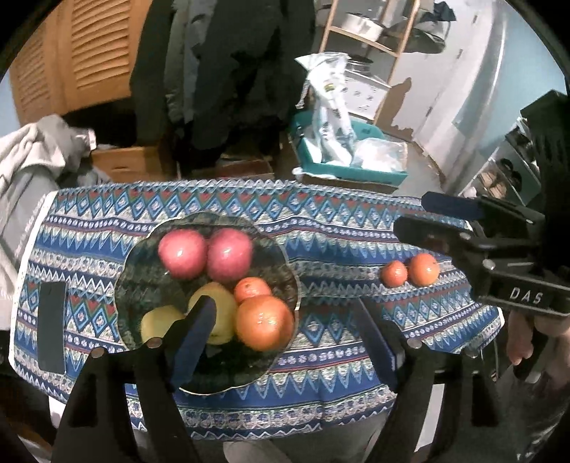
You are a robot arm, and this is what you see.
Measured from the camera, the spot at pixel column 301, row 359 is 25 cm away.
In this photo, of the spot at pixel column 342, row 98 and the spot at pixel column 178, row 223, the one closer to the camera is the spot at pixel column 178, row 223.
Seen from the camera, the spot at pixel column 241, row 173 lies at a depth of 77 cm.
